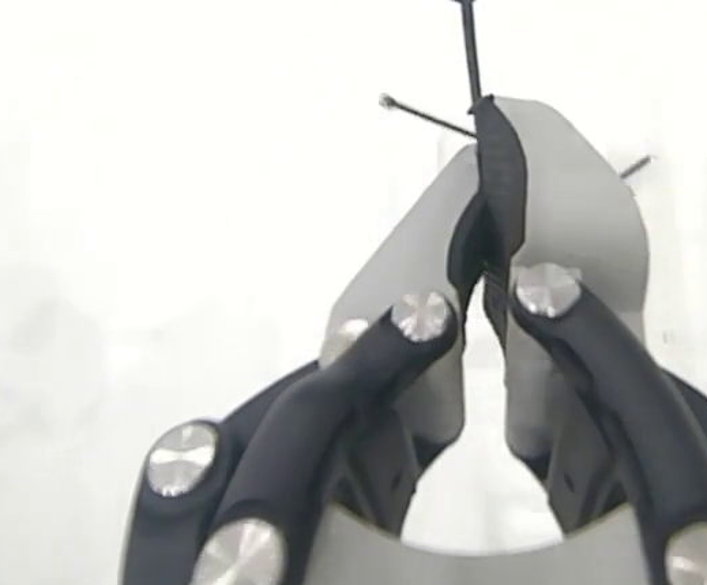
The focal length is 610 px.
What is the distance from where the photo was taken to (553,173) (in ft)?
0.322

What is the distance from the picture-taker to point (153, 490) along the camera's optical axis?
0.280 feet

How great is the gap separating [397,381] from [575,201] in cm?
4.0

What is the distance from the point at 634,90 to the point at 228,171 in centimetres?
18.2

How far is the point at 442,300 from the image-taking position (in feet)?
0.291

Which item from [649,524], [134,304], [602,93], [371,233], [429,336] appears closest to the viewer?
[649,524]

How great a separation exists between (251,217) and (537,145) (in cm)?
19.9

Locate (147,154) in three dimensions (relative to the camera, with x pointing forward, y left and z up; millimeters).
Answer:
(315, 92, 68)

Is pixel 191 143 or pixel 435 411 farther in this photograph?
pixel 191 143

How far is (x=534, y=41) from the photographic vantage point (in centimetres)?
22.2

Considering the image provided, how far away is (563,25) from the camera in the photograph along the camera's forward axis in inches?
8.51

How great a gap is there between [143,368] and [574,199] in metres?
0.249

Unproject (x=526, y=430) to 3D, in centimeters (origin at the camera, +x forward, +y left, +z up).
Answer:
(9.6, -2.7, -2.0)

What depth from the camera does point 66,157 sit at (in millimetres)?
335

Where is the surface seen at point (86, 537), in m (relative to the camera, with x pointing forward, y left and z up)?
(0.319, 0.097, -0.091)

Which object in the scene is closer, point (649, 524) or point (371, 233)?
point (649, 524)

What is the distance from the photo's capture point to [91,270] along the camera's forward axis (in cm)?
32.6

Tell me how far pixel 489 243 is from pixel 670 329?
0.133 m

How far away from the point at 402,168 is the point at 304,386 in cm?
17.8

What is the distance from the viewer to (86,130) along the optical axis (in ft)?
1.085

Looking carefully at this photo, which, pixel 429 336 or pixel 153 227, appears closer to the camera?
pixel 429 336

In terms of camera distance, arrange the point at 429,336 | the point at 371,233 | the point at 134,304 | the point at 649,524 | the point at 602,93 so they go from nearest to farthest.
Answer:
the point at 649,524 → the point at 429,336 → the point at 602,93 → the point at 371,233 → the point at 134,304

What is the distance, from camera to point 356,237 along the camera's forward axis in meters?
0.262
